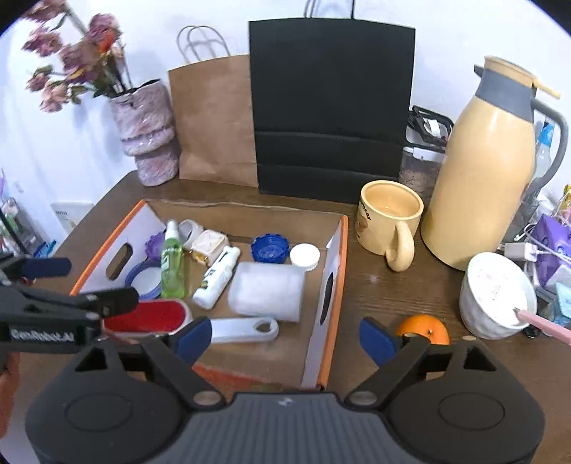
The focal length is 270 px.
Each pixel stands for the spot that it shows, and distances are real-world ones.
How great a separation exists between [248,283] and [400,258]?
0.194 metres

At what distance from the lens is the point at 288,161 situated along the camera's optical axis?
17.70 inches

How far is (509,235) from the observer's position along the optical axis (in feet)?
1.208

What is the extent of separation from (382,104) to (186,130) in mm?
401

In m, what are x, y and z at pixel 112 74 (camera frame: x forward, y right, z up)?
(0.356, -0.356, 0.377)

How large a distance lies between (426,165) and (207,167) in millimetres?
437

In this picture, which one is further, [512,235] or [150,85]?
[150,85]

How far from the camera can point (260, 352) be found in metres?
0.293

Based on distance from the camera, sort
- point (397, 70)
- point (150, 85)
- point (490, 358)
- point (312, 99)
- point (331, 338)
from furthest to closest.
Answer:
point (150, 85) > point (312, 99) > point (397, 70) > point (331, 338) > point (490, 358)

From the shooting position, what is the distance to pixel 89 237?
0.456 m

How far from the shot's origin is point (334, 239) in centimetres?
35.0

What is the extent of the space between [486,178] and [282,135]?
32.4 centimetres

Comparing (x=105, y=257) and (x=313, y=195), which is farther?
(x=313, y=195)

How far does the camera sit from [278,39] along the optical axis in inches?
11.78

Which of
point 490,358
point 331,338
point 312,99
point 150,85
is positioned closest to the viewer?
point 490,358

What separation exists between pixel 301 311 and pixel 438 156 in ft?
1.092

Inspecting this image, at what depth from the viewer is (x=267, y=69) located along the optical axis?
1.114ft

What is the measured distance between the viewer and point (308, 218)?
35.9cm

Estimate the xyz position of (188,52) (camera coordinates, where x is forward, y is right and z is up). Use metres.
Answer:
(0.409, -0.209, 0.437)

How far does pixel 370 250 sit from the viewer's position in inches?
15.28

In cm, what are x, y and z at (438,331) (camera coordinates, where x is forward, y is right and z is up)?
(23.8, 15.9, -7.6)

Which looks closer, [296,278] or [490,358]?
[490,358]

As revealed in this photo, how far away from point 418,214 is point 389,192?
0.075m
